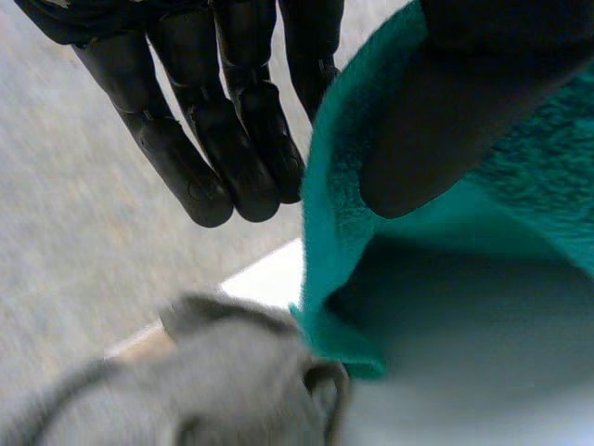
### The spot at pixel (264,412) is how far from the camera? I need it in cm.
21.3

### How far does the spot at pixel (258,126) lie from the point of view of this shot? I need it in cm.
13.4

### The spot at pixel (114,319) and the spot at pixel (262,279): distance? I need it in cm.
23.7

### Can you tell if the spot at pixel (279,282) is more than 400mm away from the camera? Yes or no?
yes

